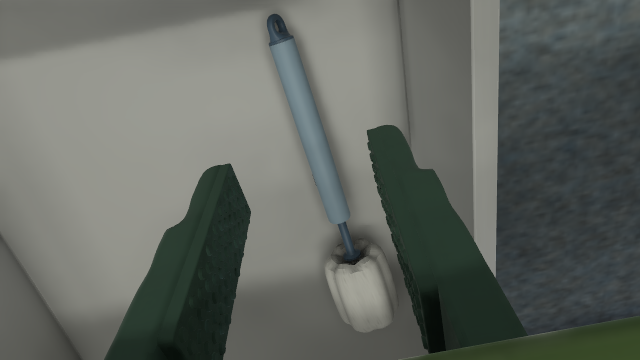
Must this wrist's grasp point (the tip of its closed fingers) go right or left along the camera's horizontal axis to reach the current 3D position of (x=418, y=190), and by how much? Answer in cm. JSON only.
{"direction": "right", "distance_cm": 2.9}

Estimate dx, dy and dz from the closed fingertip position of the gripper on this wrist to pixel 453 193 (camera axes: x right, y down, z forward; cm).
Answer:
(8.2, 1.6, 8.0)

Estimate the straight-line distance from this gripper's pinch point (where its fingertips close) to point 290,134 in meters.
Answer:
0.150

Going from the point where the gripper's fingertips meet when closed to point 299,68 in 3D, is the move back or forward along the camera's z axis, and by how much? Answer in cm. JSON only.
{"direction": "forward", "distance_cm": 11.1}

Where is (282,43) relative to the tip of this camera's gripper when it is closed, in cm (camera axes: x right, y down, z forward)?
(-1.8, -7.9, 10.3)

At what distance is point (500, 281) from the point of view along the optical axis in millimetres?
782

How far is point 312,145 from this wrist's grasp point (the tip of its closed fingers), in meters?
0.129

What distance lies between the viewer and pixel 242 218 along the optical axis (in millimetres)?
133

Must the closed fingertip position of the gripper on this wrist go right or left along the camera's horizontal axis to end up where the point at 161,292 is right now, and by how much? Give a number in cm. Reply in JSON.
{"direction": "left", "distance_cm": 2.9}

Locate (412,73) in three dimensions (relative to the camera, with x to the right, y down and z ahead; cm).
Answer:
(6.2, -7.1, 26.1)

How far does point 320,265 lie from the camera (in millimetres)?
347

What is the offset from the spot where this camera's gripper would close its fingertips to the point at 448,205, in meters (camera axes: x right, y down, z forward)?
(0.034, 0.013, -0.059)

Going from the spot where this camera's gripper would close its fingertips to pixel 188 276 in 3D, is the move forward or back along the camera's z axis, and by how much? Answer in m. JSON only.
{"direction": "back", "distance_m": 0.057}

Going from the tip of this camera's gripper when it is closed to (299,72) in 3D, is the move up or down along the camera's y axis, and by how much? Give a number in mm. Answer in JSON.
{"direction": "up", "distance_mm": 63}

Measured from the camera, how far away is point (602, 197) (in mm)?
714

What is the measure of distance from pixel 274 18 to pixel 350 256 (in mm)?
183

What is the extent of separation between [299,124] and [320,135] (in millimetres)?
16

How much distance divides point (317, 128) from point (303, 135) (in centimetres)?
1.1

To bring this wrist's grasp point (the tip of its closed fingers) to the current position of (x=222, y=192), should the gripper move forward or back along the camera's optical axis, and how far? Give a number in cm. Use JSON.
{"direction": "back", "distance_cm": 2.7}

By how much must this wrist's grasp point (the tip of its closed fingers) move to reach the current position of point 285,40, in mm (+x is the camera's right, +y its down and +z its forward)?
(-16, -81, 103)
